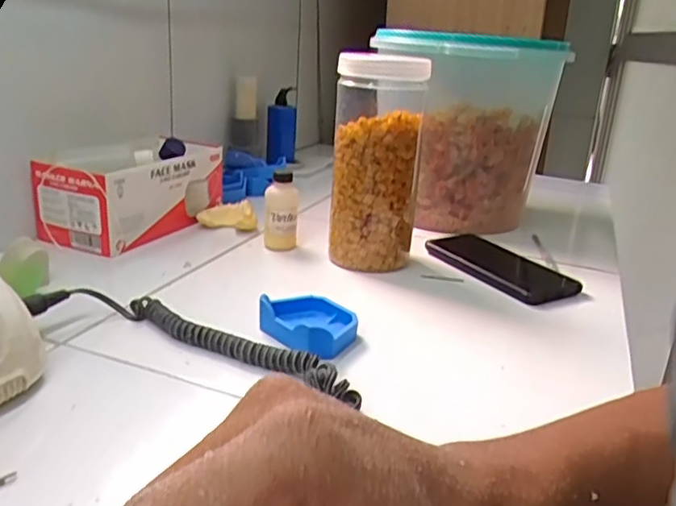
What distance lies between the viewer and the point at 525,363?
509mm

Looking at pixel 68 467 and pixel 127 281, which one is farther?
pixel 127 281

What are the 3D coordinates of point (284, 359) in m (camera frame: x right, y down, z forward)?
(-0.038, 0.075, 0.426)

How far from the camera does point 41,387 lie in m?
0.400

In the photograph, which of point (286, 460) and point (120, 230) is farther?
point (120, 230)

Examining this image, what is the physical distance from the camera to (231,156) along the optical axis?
0.887 meters

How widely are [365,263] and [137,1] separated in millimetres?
469

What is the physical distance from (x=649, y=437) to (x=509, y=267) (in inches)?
15.88

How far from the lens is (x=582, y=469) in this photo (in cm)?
23.6

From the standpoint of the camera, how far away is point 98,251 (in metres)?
0.622

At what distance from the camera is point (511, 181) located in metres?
0.758

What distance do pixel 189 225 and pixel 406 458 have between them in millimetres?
571

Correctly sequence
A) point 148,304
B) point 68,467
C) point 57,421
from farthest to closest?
point 148,304 > point 57,421 > point 68,467

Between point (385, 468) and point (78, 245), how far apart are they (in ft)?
1.752

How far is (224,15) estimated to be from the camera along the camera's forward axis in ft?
3.269

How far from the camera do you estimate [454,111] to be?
2.377 feet

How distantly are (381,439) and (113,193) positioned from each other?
49.1 cm

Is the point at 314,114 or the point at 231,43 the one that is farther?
the point at 314,114

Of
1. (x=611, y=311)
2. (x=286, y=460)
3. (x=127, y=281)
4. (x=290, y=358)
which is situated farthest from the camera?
(x=127, y=281)

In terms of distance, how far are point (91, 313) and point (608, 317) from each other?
447 mm

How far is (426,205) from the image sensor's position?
762 millimetres

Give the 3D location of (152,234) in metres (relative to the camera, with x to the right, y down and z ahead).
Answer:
(-0.209, -0.021, 0.681)

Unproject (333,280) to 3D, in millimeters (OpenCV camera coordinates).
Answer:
(-4, 28, 615)
